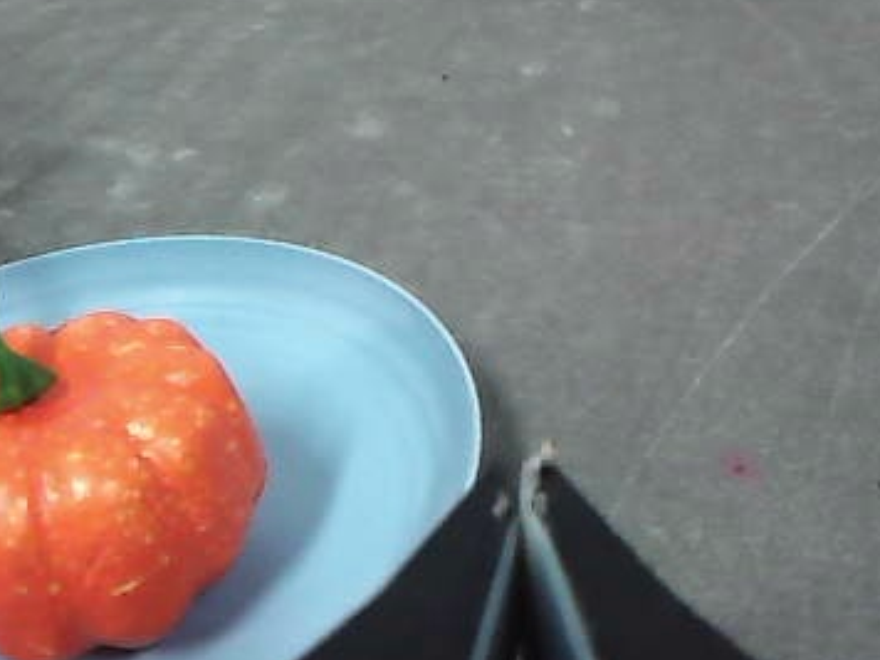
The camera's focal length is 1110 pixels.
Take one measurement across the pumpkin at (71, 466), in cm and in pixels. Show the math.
Physical span ≈ 7.5 cm
Opposite edges: (32, 327), (123, 645)
Span in the image = √((123 - 32)² + (645 - 327)²) = 331 px
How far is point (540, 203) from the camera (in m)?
0.413
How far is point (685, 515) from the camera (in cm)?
28.4
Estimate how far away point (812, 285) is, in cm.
36.1
